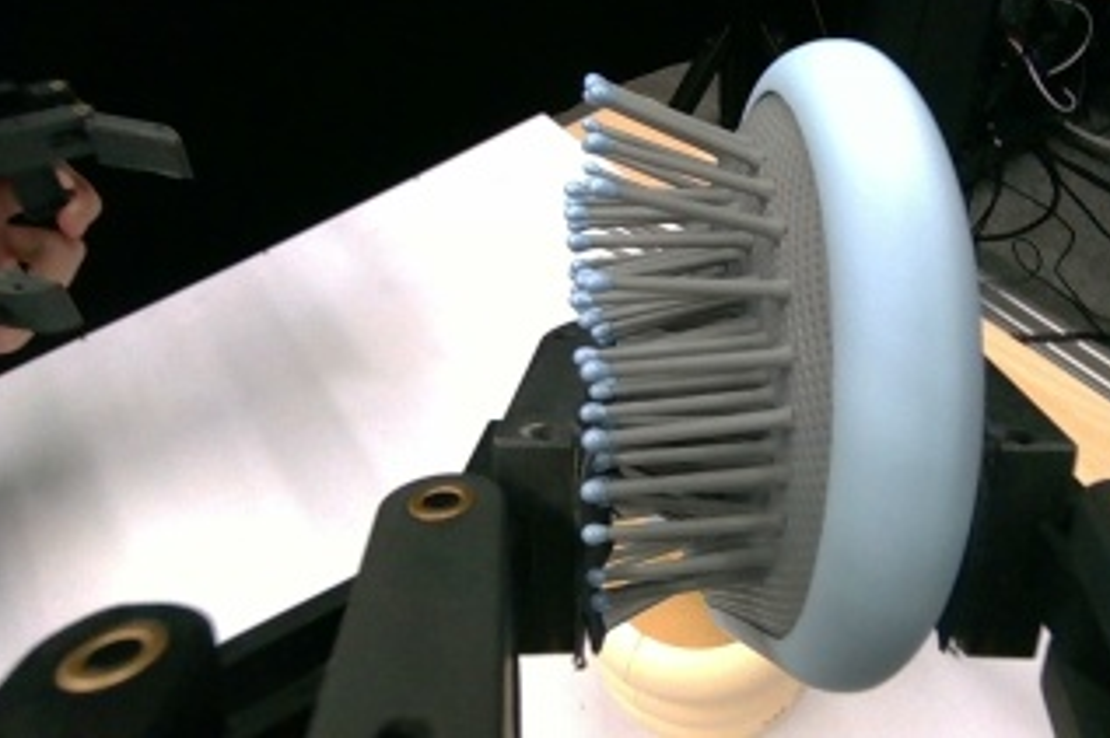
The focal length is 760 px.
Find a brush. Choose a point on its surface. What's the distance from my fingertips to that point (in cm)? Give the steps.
Where the fingertips would meet: pixel (731, 362), depth ≈ 11.2 cm
Brush: pixel (772, 271), depth ≈ 8.4 cm
Ahead = object depth − fingertip depth = 8.4 − 11.2 = -2.8 cm
Right of the fingertips ≈ 0.2 cm
Down from the fingertips ≈ -1.2 cm
Total distance = √(ahead² + right² + down²) = √((-2.8)² + 0.2² + (-1.2)²) = 3.1 cm
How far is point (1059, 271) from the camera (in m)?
1.428
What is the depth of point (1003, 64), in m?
1.392
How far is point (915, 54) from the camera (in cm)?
136.2
